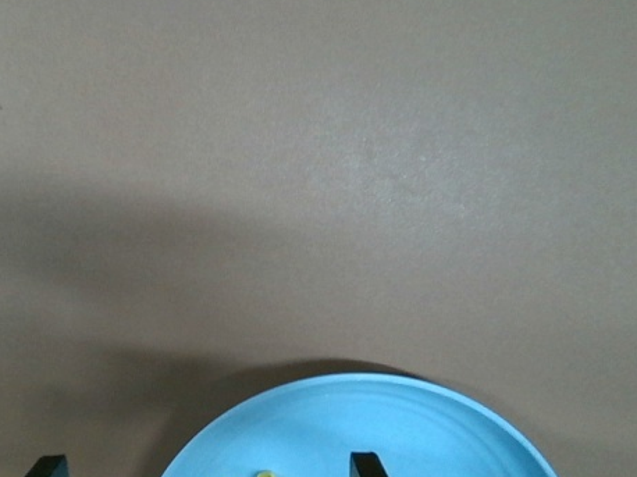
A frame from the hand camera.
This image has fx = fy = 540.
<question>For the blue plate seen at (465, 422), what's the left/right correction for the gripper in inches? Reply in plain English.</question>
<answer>Roughly 4 inches right.</answer>
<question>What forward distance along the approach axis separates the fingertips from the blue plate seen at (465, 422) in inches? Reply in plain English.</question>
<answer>That'd be 3 inches.</answer>
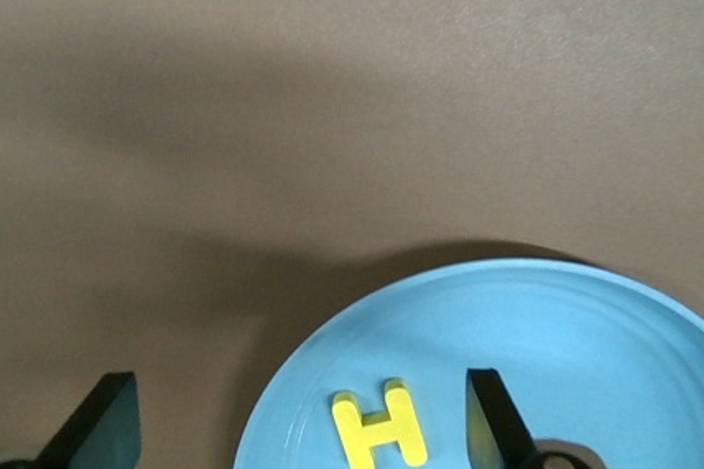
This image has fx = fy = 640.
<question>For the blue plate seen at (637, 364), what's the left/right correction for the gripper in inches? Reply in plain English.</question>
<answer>Roughly 5 inches right.</answer>
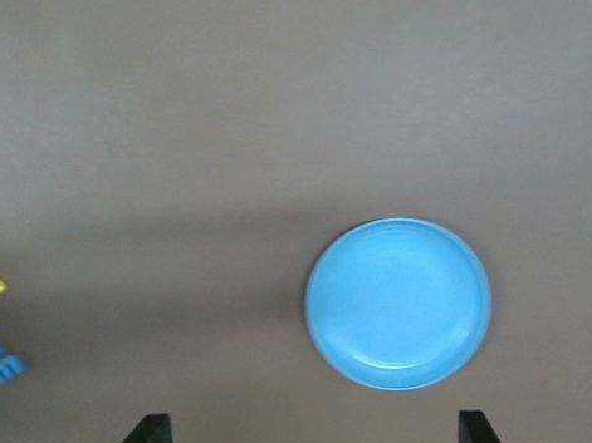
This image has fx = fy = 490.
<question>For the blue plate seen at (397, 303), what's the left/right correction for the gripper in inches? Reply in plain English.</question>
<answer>Roughly 3 inches right.</answer>
